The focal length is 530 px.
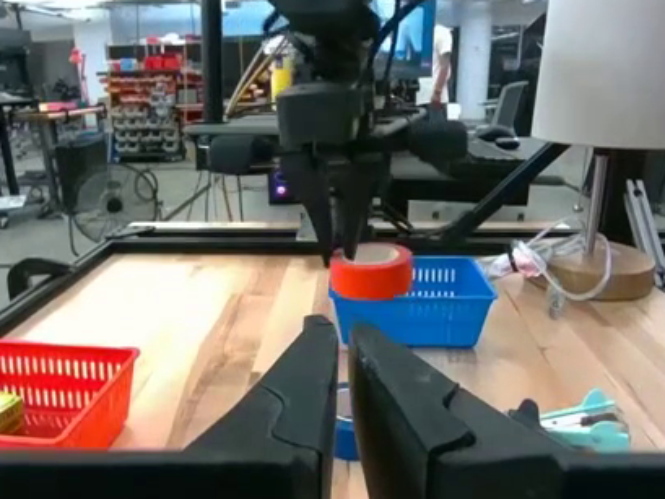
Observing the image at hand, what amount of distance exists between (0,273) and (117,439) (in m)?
2.670

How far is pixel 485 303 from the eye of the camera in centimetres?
50.6

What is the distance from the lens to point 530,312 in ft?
1.973

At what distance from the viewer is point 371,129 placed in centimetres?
36.5

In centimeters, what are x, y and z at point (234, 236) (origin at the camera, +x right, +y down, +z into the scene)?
(-15.4, -2.1, 81.7)

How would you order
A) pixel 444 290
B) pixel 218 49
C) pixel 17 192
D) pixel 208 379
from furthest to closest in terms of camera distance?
1. pixel 17 192
2. pixel 218 49
3. pixel 444 290
4. pixel 208 379

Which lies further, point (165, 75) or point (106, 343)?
point (165, 75)

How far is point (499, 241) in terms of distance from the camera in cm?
80.9

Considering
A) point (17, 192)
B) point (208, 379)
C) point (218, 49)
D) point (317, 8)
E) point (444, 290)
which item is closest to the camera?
point (317, 8)

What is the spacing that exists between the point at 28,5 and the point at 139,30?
2.903ft

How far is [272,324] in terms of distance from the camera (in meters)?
0.555

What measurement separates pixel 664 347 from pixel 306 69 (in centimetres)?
43.7

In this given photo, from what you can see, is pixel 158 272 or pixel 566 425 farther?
pixel 158 272

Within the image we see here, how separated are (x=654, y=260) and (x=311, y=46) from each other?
1.830 ft

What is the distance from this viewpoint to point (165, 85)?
3897 mm

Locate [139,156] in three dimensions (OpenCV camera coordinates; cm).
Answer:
(-153.2, -73.2, 404.7)

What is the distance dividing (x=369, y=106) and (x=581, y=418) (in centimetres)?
26.8

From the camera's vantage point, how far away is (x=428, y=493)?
62 mm

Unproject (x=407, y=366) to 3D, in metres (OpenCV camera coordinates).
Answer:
(0.011, 0.018, 0.083)

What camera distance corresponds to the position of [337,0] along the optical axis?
0.298m

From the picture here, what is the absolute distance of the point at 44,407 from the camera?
39.8 cm

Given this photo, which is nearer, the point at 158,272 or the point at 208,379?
the point at 208,379

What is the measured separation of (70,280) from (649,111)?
27.92 inches
